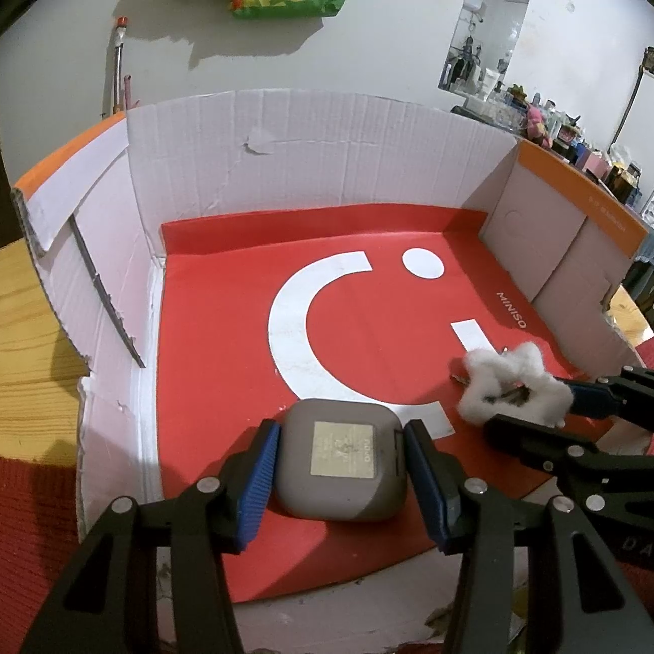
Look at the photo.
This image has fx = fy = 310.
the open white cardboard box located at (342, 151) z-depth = 16.7 centimetres
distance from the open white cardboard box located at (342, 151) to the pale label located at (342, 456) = 17.4 centimetres
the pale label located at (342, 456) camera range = 10.5 centimetres
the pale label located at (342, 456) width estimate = 2.2 centimetres
